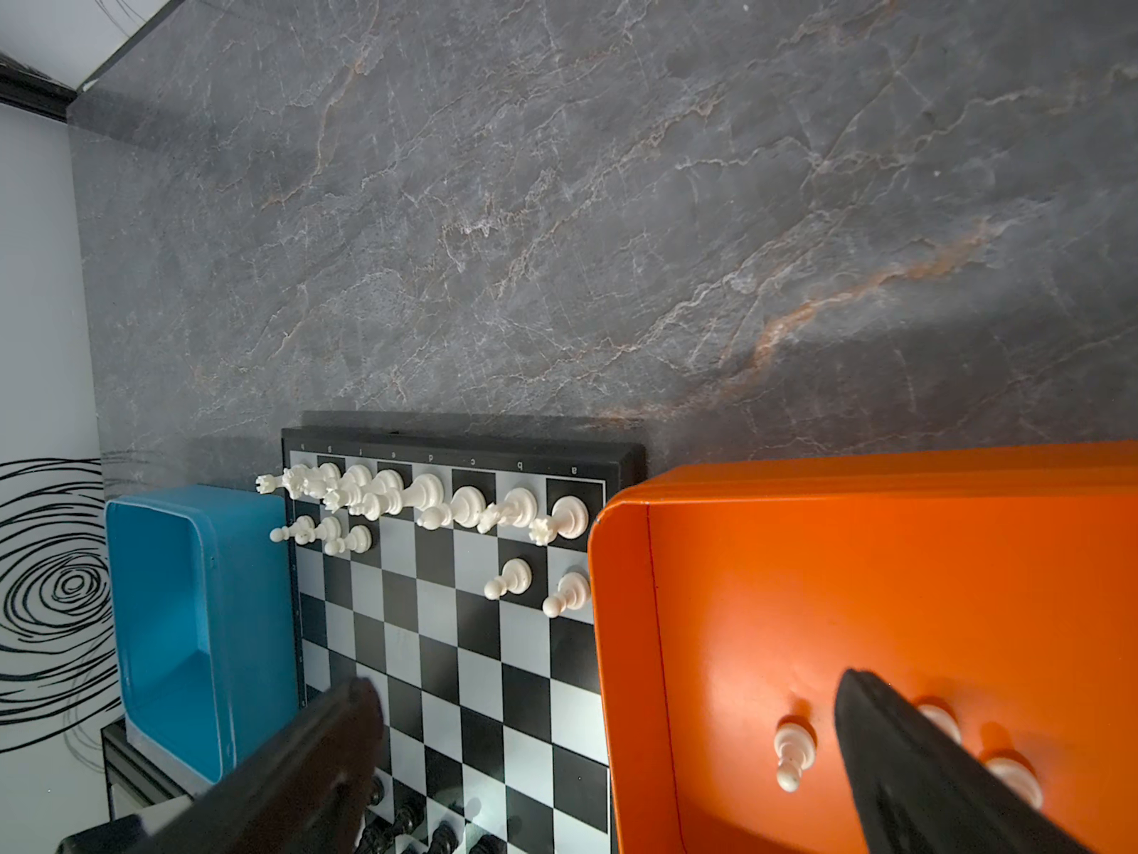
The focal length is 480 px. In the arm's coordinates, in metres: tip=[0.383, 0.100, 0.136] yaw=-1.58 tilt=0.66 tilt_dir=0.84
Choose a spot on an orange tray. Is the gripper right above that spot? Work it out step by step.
Orange tray: at (1069, 588)
Going straight down, the gripper lands at: (746, 540)
Offset right in the picture ≈ 0.100 m
Offset up in the picture ≈ -0.001 m
Picture right, in the arm's axes = (cos(yaw), sin(yaw)) = (cos(-1.58), sin(-1.58)) = (-0.009, -1.000)
Picture up, in the arm's axes = (-sin(yaw), cos(yaw)) = (1.000, -0.009)
Move = offset right * picture right + offset up * picture up = 0.100 * (-0.009, -1.000) + (-0.001) * (1.000, -0.009) = (-0.002, -0.100) m
Target = tip + move = (0.383, 0.100) + (-0.002, -0.100) = (0.381, 0.000) m
Length of the move = sqrt((-0.002)^2 + (-0.100)^2) = 0.100 m
Lined up (within 0.02 m)? 0.100 >= 0.02, so no
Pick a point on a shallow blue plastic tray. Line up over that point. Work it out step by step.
Shallow blue plastic tray: at (210, 531)
Going straight down, the gripper lands at: (746, 540)
Offset right in the picture ≈ -0.347 m
Offset up in the picture ≈ -0.028 m
Picture right, in the arm's axes = (cos(yaw), sin(yaw)) = (cos(-1.58), sin(-1.58)) = (-0.009, -1.000)
Picture up, in the arm's axes = (-sin(yaw), cos(yaw)) = (1.000, -0.009)
Move = offset right * picture right + offset up * picture up = -0.347 * (-0.009, -1.000) + (-0.028) * (1.000, -0.009) = (-0.025, 0.347) m
Target = tip + move = (0.383, 0.100) + (-0.025, 0.347) = (0.358, 0.447) m
Length of the move = sqrt((-0.025)^2 + 0.347^2) = 0.348 m
Lined up before moving (within 0.02 m)? 0.348 >= 0.02, so no
